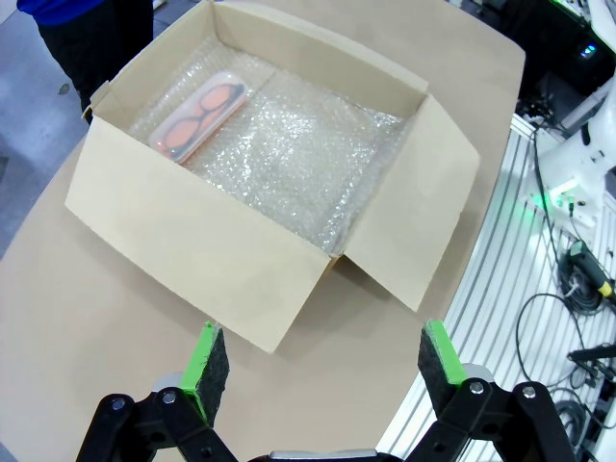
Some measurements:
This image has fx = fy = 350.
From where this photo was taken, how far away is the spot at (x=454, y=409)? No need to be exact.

9 cm

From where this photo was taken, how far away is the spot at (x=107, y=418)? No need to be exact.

8 cm

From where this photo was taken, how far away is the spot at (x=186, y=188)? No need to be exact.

35 cm

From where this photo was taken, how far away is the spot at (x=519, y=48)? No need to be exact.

64 cm

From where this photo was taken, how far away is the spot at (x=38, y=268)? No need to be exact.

39 cm

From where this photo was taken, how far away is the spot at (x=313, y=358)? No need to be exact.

40 cm

